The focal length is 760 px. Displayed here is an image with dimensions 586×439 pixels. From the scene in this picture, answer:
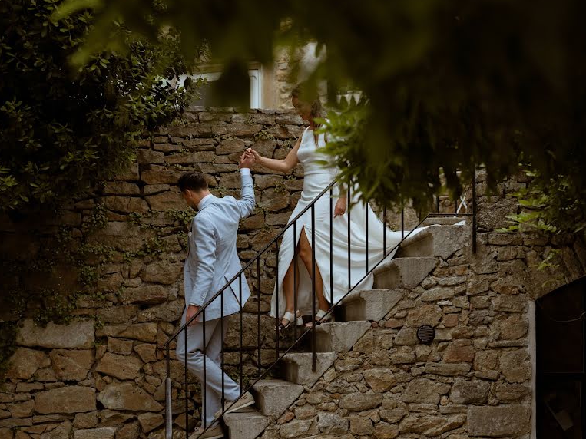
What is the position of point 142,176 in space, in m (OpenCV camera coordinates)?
(-1.16, -0.34, 5.88)

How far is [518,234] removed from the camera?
16.0 ft

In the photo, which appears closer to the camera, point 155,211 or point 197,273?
point 197,273

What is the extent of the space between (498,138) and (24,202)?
13.3 ft

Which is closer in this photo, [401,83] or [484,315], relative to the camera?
[401,83]

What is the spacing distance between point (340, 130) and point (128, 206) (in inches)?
137

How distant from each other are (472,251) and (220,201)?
166 centimetres

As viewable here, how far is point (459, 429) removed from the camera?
4725mm

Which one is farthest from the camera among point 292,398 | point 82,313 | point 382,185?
point 82,313

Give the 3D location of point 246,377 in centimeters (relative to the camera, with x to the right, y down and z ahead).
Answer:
(-35, 120, 578)

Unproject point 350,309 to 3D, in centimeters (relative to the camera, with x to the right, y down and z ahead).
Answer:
(38, 60, 507)

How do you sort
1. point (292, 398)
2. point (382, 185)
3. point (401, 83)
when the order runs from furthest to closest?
point (292, 398), point (382, 185), point (401, 83)

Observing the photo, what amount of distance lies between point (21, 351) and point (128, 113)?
2012 mm

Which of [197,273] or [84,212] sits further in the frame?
[84,212]

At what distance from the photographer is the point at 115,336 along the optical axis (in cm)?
566

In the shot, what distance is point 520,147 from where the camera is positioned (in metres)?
2.72

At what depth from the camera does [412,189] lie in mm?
2502

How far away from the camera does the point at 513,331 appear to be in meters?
4.84

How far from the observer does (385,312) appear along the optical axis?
185 inches

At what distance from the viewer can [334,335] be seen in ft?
15.2

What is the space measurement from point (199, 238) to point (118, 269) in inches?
46.2

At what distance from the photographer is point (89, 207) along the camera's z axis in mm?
5754

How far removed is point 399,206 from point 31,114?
2.67m
